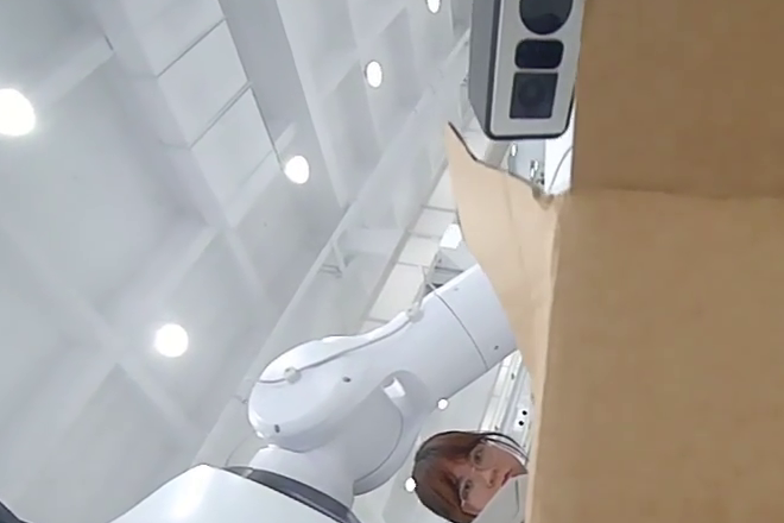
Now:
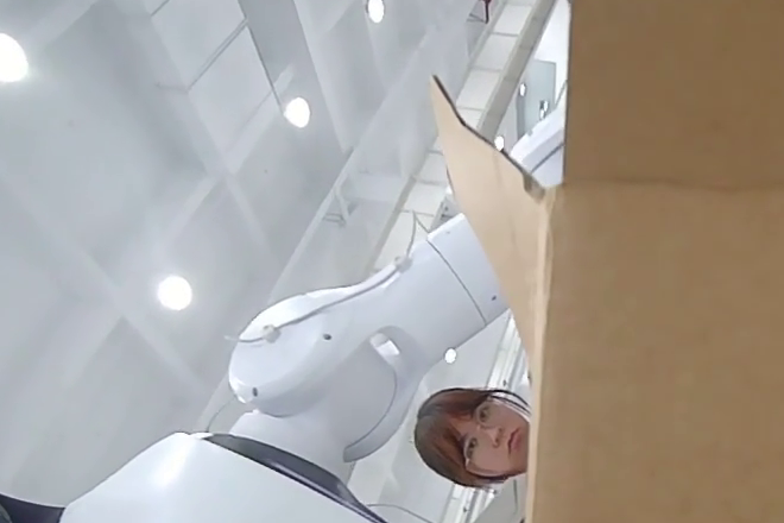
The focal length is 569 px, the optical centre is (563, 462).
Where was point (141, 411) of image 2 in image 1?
[133, 456]
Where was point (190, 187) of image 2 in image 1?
[190, 238]
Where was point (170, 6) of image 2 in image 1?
[176, 68]
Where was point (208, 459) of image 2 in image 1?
[231, 488]
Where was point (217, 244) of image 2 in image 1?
[215, 293]
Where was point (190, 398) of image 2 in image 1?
[183, 443]
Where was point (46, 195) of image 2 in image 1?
[48, 244]
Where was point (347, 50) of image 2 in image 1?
[346, 111]
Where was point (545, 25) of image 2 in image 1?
hidden
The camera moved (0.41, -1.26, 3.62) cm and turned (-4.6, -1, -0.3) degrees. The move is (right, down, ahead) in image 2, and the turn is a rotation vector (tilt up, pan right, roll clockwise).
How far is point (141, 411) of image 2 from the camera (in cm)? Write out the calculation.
Match in image 1: (133, 456)
Lens distortion: too large to triangulate
Depth ≈ 415.3 cm
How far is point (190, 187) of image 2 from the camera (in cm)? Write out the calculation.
Match in image 1: (190, 238)
Lens distortion: too large to triangulate
Depth ≈ 420.0 cm
